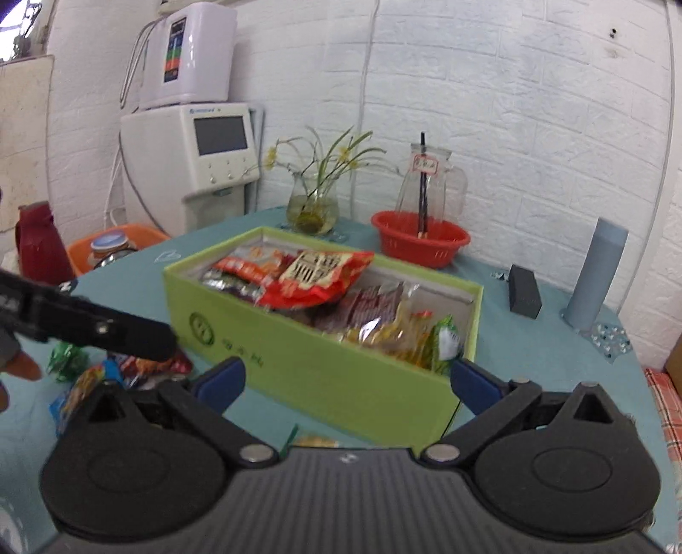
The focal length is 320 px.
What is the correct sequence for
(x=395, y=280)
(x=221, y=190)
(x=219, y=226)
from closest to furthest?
(x=395, y=280) < (x=219, y=226) < (x=221, y=190)

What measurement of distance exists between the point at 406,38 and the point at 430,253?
47.3 centimetres

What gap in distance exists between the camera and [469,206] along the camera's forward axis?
61.2 centimetres

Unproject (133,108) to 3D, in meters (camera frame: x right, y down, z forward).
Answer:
(-0.764, -0.615, 0.793)

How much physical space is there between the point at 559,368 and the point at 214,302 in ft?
1.330

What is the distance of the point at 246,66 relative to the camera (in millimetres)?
723

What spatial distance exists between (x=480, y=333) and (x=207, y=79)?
2.673 feet

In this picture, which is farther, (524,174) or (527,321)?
(524,174)

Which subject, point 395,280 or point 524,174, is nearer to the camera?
point 395,280

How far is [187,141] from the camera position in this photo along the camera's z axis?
604mm

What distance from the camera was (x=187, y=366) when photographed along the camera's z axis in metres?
0.260

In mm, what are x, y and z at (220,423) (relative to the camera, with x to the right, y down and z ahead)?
(-30, 32, 64)

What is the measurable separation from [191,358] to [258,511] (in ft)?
0.978

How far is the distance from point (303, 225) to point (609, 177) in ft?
2.086

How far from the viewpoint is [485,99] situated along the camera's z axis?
20.01 inches

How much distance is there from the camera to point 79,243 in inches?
25.78

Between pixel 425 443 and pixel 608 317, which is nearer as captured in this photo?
pixel 425 443

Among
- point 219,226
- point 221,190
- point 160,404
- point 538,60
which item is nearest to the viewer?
point 160,404

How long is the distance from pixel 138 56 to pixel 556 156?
3.256 ft

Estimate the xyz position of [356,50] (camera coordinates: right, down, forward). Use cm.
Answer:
(1.3, -53.1, 58.2)

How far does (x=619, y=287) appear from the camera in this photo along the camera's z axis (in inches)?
19.43

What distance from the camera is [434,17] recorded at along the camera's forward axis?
1.556 feet

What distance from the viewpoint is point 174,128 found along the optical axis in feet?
1.972
